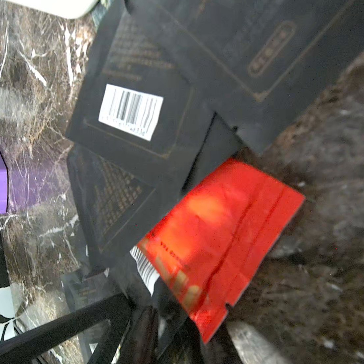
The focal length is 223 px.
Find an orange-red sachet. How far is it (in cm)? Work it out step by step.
Pixel: (222, 235)
Endpoints: (172, 293), (260, 170)
Span in the image = √((260 - 172)² + (293 - 170)²) = 151 px
Actual span ≈ 5.6 cm
Depth = focal length · actual span / span in the image = 223 · 5.6 / 151 = 8.3 cm
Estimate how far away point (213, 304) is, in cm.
8.0
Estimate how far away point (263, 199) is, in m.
0.07
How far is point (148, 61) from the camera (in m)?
0.09
